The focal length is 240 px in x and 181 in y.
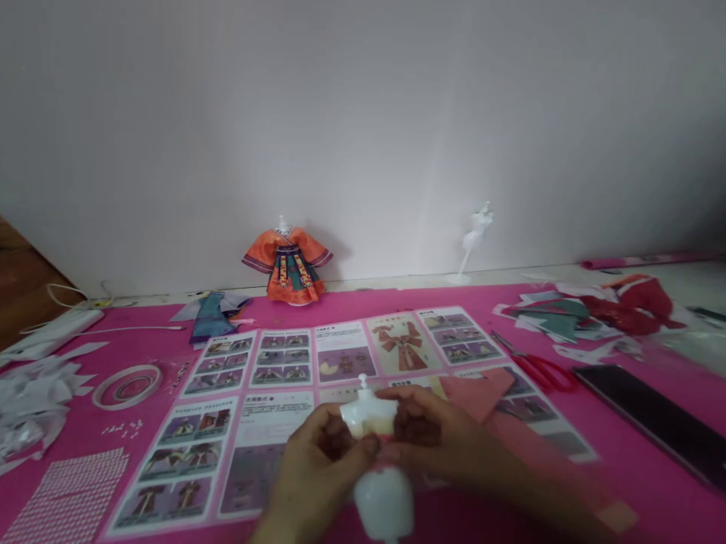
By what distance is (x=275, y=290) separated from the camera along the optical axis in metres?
0.513

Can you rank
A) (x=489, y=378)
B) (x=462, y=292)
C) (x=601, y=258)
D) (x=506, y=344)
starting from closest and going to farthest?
1. (x=489, y=378)
2. (x=506, y=344)
3. (x=462, y=292)
4. (x=601, y=258)

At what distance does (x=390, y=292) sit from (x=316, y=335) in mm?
249

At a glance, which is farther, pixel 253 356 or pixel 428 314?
pixel 428 314

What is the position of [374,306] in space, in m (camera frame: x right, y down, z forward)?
(0.026, 0.108, 0.551)

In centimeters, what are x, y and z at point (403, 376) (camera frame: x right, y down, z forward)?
(6.2, 21.7, 37.1)

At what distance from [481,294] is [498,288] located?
6.4 centimetres

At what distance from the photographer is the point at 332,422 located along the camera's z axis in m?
0.231

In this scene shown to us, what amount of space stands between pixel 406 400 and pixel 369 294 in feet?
1.223

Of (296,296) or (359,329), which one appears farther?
(296,296)

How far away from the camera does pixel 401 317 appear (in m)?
0.473

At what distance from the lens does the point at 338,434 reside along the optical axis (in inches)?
9.10

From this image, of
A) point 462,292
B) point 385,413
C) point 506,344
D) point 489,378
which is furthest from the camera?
point 462,292

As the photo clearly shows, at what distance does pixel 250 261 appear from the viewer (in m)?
0.470

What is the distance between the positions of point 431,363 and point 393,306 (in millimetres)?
190

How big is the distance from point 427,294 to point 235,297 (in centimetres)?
47.9

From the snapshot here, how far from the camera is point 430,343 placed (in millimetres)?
420

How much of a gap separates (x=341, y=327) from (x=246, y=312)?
23.0 centimetres

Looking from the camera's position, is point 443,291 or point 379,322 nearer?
point 379,322

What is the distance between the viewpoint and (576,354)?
0.431 metres

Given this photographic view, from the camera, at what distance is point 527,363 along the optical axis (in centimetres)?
40.0

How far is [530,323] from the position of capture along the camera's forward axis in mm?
491

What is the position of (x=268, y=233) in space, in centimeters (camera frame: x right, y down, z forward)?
(-18.7, -10.1, 45.0)
